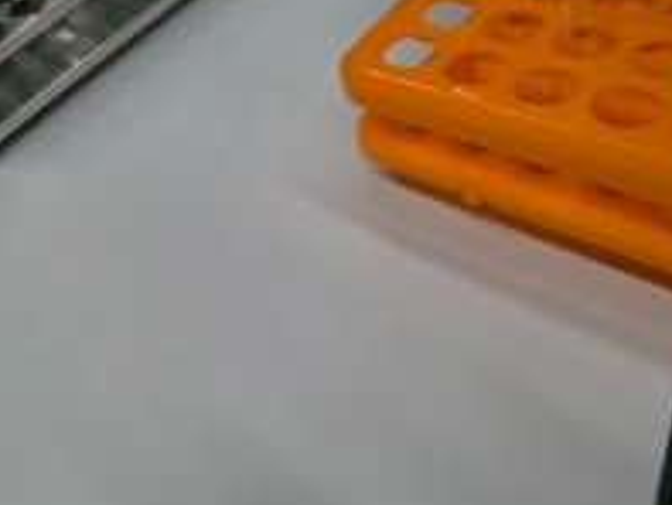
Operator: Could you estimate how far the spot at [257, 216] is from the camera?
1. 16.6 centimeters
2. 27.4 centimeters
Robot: 2.
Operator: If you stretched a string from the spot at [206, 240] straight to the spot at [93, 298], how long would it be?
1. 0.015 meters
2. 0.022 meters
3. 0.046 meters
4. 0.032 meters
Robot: 3.
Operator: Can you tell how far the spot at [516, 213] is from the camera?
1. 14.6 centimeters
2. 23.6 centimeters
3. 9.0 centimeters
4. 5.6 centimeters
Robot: 2.
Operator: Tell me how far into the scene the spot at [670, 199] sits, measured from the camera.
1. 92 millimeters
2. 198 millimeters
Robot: 2.
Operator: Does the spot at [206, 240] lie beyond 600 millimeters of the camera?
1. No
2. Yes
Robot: 1.
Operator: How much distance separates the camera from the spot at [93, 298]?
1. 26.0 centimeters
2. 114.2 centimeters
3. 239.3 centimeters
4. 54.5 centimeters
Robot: 1.
